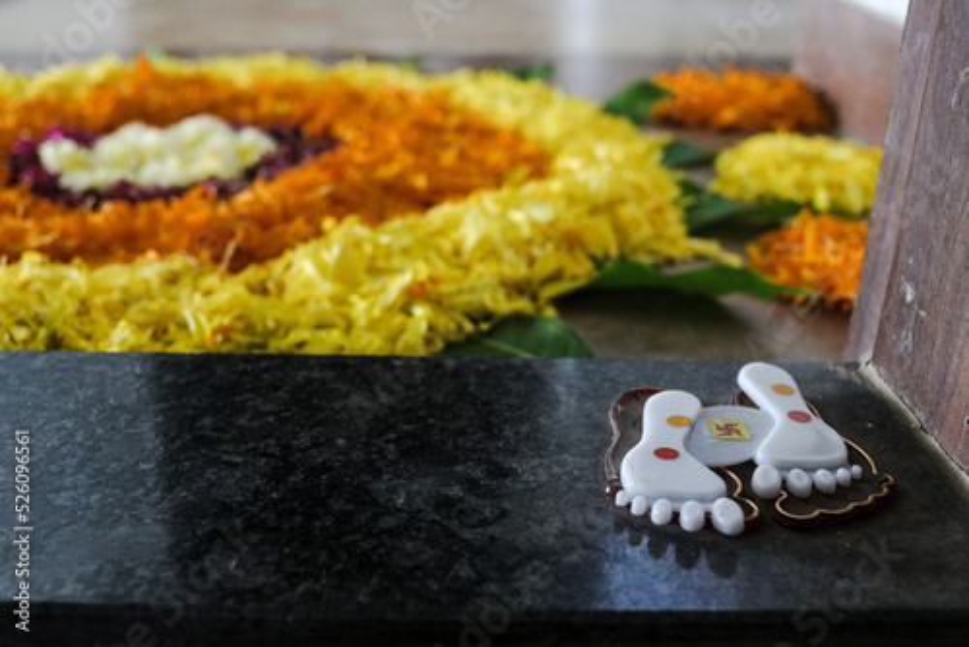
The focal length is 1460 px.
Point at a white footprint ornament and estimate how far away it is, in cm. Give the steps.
Position in the image: (739, 444)
Endpoints: (611, 448), (892, 479)
Apparent span = sqrt((892 - 611)^2 + (479 - 448)^2) = 283 px
Physical span: about 9.3 cm
Depth = focal length * physical span / apparent span = 1460 * 9.3 / 283 = 48.0 cm
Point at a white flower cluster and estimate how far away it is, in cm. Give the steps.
Position in the image: (157, 154)
Endpoints: (43, 163), (276, 144)
Apparent span = sqrt((276 - 43)^2 + (163 - 144)^2) = 234 px
Physical span: about 12.3 cm
Depth = focal length * physical span / apparent span = 1460 * 12.3 / 234 = 76.7 cm
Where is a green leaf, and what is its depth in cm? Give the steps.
Position in the image: (690, 279)
Endpoints: (582, 287), (812, 293)
Apparent span = sqrt((812 - 582)^2 + (293 - 287)^2) = 230 px
Physical span: about 10.1 cm
Depth = focal length * physical span / apparent span = 1460 * 10.1 / 230 = 64.1 cm
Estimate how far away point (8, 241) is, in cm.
64.3
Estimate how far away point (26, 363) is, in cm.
53.9
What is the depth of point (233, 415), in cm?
51.4
